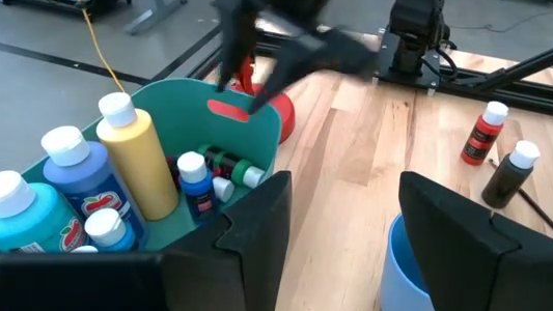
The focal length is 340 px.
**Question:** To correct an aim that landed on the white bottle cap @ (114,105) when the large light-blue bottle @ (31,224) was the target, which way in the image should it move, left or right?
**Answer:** left

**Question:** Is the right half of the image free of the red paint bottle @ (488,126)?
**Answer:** no

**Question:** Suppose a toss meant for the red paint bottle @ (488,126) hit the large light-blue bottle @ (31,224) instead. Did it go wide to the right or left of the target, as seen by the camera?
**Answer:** left

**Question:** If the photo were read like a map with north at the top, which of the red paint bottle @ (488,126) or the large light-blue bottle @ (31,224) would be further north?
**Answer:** the red paint bottle

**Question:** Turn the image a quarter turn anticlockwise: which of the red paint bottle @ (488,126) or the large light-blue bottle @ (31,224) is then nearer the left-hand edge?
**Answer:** the red paint bottle

